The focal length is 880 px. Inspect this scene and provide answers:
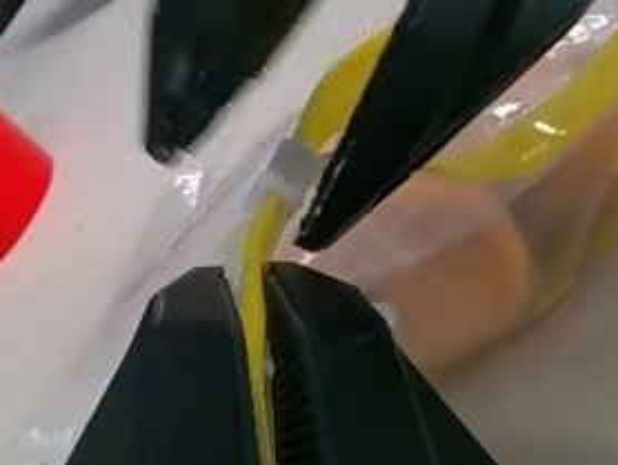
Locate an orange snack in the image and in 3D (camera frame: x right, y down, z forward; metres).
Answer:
(459, 272), at (0.029, 0.008, 0.186)

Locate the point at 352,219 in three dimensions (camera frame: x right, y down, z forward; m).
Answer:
(0.005, -0.001, 0.111)

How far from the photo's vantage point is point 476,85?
0.104 meters

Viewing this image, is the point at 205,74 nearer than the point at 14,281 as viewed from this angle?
Yes

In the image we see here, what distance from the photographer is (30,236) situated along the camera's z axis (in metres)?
0.417

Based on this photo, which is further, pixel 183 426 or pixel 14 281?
pixel 14 281

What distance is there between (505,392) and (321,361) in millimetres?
124

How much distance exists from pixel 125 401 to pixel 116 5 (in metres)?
0.515

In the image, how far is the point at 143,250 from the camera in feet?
1.106

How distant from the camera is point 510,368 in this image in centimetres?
19.4

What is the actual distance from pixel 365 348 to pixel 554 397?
4.64 inches

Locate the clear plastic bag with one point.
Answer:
(603,123)

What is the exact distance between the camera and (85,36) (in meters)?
0.553

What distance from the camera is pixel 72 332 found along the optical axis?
13.11 inches

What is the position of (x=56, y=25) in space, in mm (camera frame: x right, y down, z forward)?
(-179, -147, 613)

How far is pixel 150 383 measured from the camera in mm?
72

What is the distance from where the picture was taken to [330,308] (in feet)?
0.275

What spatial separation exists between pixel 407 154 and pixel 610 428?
3.70 inches

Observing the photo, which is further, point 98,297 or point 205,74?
point 98,297
